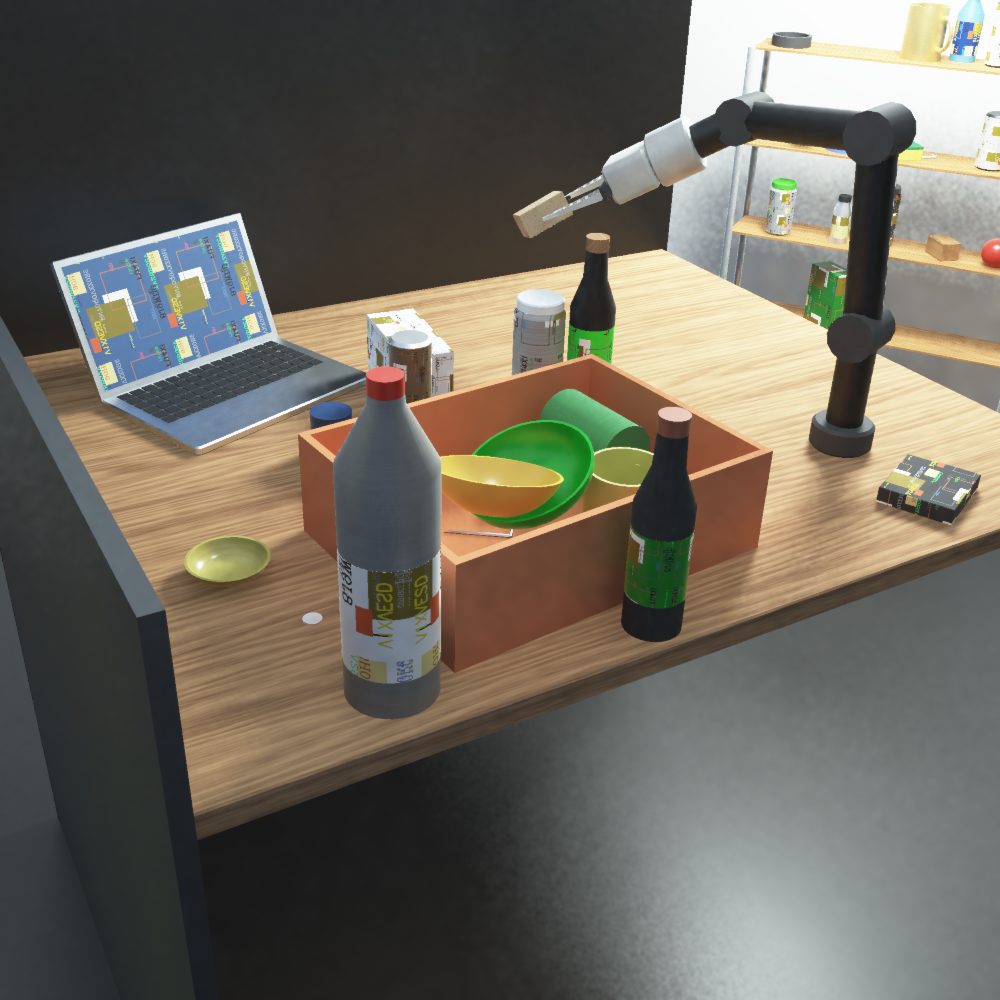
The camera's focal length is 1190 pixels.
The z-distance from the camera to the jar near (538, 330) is 1.54 m.
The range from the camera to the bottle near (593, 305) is 1.52 m.
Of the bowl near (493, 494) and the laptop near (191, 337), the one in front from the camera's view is the bowl.
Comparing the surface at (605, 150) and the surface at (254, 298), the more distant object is the surface at (605, 150).
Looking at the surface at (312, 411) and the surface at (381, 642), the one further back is the surface at (312, 411).
